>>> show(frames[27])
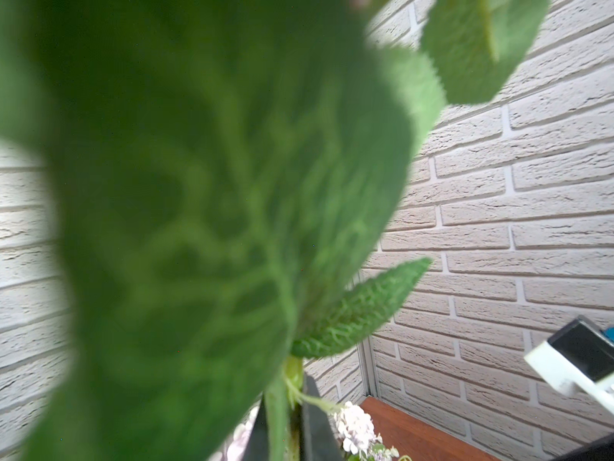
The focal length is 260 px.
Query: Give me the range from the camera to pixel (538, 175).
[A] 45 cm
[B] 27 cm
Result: [A]
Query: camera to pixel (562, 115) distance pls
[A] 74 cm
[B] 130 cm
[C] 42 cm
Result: [C]
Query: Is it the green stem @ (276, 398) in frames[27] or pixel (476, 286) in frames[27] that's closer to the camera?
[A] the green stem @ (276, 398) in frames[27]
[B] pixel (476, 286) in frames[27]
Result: [A]
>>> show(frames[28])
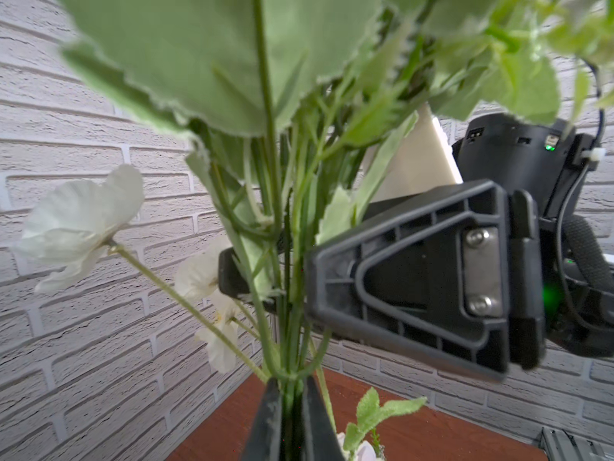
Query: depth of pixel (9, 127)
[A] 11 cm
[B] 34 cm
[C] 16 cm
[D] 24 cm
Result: [B]
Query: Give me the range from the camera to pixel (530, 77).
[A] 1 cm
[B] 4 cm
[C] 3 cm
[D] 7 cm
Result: [D]
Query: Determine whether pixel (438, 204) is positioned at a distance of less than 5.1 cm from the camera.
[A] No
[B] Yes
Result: [A]
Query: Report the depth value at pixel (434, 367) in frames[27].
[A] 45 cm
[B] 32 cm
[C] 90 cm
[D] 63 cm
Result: [D]
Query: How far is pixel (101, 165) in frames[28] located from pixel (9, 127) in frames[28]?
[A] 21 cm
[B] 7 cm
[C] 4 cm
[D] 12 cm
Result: [D]
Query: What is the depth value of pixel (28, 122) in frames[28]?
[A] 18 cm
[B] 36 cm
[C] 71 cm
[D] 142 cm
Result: [B]
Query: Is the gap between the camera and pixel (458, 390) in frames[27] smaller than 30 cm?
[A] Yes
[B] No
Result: [B]
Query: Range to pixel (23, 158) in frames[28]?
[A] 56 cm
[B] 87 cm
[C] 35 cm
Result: [C]
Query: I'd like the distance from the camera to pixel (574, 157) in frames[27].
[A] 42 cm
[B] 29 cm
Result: [A]
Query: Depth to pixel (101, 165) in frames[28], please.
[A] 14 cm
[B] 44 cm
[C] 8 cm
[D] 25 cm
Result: [B]
